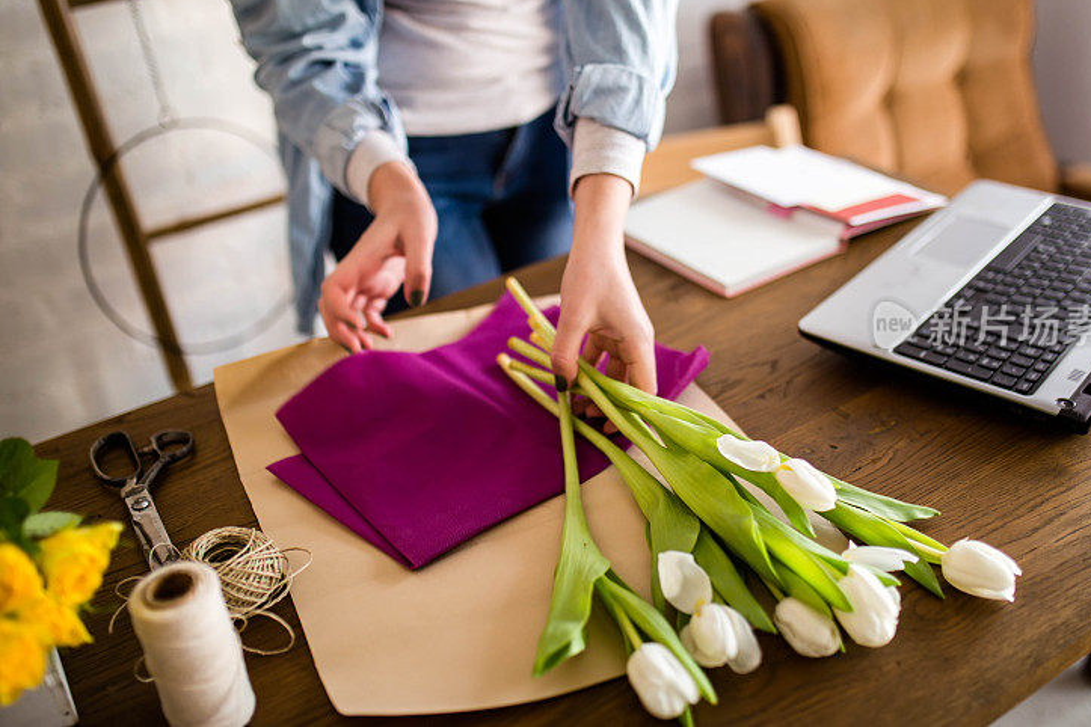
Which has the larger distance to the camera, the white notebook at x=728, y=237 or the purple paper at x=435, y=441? The white notebook
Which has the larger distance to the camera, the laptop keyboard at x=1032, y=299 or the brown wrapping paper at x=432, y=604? The laptop keyboard
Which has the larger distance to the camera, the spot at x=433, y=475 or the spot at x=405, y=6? The spot at x=405, y=6
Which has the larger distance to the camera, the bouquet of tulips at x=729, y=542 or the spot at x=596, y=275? The spot at x=596, y=275
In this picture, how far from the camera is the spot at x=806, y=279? Approximately 135.6 centimeters
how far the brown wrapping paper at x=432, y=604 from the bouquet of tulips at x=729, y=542 Approximately 24.1 centimeters
